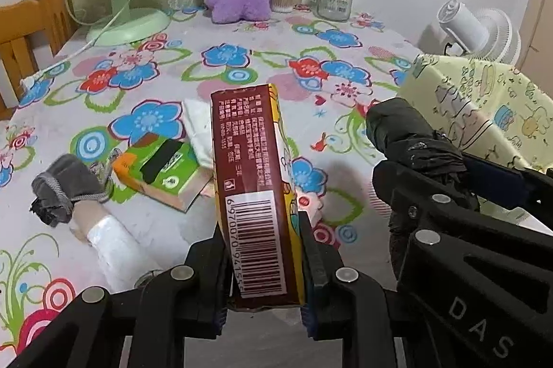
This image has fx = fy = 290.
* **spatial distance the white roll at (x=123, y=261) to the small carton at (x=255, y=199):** 14 cm
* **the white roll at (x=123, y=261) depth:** 17 cm
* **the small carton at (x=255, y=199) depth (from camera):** 8 cm
